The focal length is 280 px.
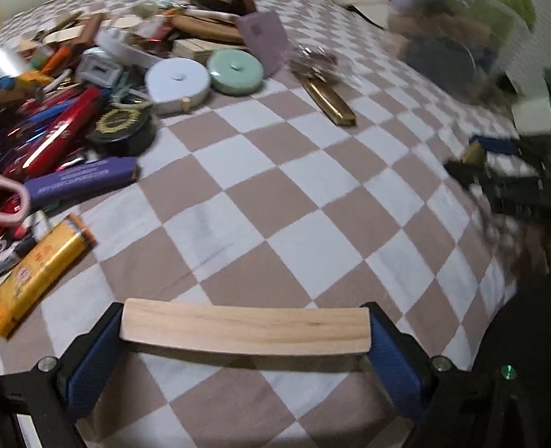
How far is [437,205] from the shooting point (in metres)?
0.182

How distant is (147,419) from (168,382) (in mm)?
19

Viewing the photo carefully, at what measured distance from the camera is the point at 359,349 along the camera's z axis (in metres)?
0.097

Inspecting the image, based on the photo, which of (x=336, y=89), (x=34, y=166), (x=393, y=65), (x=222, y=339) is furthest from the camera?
(x=393, y=65)

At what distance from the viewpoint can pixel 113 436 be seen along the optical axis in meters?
0.072

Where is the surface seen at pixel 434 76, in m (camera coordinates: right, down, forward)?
(0.286, -0.252, 0.373)

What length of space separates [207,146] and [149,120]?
0.146ft

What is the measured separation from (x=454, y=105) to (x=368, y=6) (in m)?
0.426

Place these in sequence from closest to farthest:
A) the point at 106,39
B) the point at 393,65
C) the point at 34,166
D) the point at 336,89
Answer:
the point at 34,166 < the point at 106,39 < the point at 336,89 < the point at 393,65

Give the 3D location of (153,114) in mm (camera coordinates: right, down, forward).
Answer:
(-92, -85, 186)

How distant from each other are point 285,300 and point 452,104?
0.399 m

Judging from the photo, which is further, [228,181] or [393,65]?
[393,65]

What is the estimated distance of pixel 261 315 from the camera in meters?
0.101

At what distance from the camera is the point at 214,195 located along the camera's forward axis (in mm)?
150

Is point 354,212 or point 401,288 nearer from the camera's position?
point 401,288

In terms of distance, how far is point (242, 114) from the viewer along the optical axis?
20.0 cm

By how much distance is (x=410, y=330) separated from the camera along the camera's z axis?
12.7 cm

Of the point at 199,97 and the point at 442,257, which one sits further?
the point at 199,97

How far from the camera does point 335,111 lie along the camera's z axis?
0.700ft

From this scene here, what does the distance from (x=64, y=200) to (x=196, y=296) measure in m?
0.104

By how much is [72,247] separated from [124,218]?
3.3cm

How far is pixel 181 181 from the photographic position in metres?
0.153

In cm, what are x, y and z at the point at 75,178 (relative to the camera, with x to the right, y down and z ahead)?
(-11.5, -2.7, 12.8)
